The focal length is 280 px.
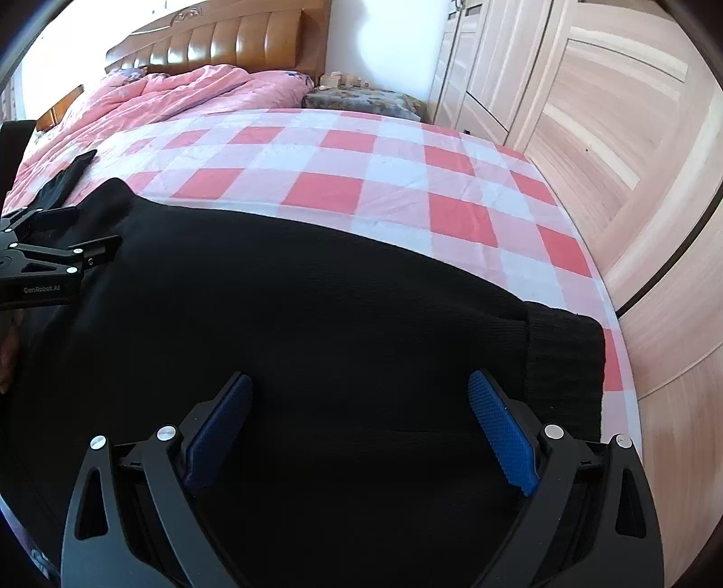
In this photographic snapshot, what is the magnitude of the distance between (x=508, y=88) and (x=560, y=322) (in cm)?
54.0

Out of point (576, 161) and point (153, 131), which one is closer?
point (576, 161)

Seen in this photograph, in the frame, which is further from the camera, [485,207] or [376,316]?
[485,207]

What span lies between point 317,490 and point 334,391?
42 millimetres

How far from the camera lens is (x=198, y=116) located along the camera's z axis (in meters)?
0.321

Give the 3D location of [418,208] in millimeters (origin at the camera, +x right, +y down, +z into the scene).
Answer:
(42, -72, 210)

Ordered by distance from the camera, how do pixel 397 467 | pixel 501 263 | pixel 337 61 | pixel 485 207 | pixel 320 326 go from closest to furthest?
pixel 397 467 < pixel 320 326 < pixel 501 263 < pixel 485 207 < pixel 337 61

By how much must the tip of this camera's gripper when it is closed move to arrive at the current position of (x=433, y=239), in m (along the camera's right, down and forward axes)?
(0.048, -0.079, 0.061)

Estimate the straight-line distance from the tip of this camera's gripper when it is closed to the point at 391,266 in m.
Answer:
0.054

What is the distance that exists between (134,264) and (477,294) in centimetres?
19.7

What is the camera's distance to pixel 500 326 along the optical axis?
123 mm

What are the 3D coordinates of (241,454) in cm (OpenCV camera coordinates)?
(-4.9, 6.2, 9.1)

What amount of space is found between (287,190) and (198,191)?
85 mm

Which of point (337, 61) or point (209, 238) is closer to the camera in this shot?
point (209, 238)

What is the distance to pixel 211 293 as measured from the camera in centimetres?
12.0

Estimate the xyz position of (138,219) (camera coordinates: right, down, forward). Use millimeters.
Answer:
(-173, -61, 153)

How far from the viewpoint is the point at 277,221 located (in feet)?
0.488

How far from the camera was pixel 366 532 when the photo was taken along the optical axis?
7.6cm

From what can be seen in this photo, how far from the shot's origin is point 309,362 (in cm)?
11.2

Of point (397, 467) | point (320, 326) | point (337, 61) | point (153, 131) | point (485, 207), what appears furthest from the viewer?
point (337, 61)

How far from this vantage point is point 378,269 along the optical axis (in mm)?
133

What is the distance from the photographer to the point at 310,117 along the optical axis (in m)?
0.310

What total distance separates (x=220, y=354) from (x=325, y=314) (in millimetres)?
51

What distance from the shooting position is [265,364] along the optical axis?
111 mm

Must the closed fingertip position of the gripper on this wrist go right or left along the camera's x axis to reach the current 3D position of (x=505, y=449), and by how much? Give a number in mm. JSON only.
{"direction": "right", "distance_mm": 45}

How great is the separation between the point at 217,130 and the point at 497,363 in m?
0.394

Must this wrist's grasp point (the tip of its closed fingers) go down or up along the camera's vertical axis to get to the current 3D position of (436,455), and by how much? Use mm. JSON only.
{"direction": "down", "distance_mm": 26}
